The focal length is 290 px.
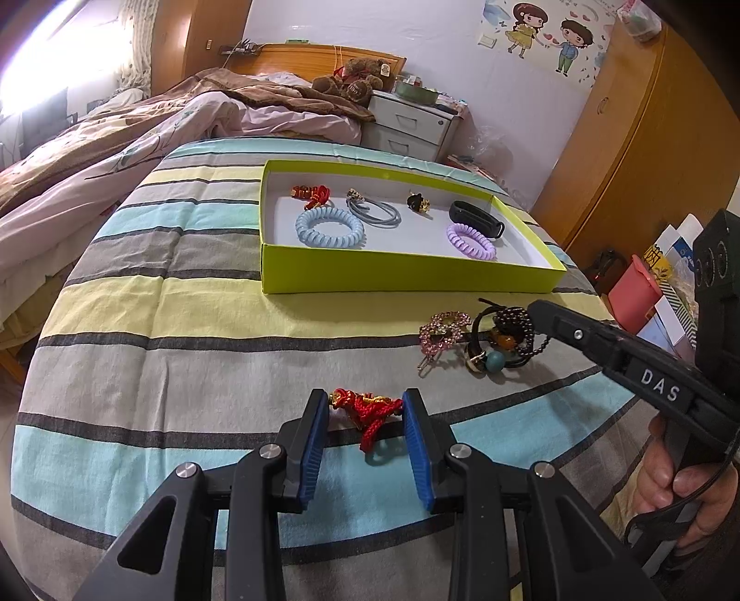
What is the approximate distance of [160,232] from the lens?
0.548 feet

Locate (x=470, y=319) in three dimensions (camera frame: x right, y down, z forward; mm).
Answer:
(72, -3, 189)

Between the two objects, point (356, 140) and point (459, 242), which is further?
point (356, 140)

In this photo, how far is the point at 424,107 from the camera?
987 millimetres

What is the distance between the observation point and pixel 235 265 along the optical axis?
0.17m

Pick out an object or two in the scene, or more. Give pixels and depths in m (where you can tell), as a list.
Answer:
- pink rhinestone hair clip (440,329): 0.175 m
- dark beaded bracelet (501,337)
- red knotted charm (367,407): 0.119 m
- purple coil tie (471,236)
- lime-green tray (407,279): 0.183 m
- blue coil tie (329,227)

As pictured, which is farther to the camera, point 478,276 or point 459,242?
point 459,242

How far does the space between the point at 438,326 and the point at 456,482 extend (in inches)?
4.65

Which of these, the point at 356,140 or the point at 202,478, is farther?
the point at 356,140

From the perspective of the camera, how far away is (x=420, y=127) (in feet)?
3.45

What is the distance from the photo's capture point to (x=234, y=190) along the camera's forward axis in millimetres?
233

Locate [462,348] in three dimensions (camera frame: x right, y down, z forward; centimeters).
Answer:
(6.2, 1.6, 17.6)

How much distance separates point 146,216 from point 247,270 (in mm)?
128

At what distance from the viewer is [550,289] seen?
251 mm

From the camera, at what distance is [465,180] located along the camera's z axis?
1.409 feet

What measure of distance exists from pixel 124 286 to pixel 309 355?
0.13 m

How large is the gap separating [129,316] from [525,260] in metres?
0.36

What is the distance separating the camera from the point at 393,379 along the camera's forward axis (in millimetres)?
148
